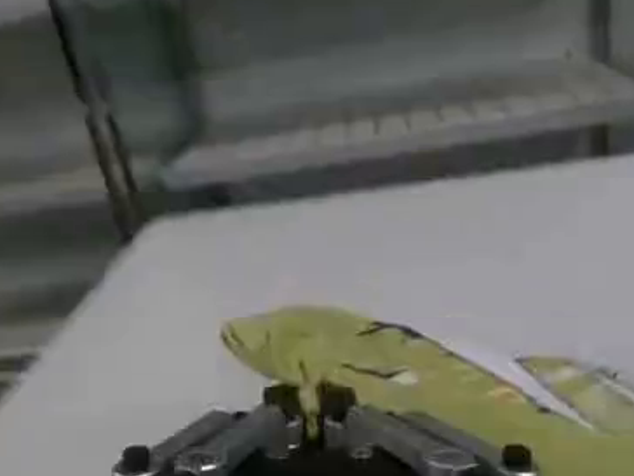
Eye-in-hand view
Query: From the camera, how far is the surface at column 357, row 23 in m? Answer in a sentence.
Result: From the lens, the surface at column 357, row 23 is about 1.321 m away.
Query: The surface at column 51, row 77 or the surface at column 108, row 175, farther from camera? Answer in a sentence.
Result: Looking at the surface at column 51, row 77 and the surface at column 108, row 175, the one further back is the surface at column 51, row 77.
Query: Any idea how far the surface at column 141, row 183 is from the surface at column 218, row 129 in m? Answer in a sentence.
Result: Going straight from the surface at column 141, row 183 to the surface at column 218, row 129 covers 0.352 m.
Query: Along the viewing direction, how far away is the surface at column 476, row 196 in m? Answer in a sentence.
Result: From the lens, the surface at column 476, row 196 is about 0.572 m away.
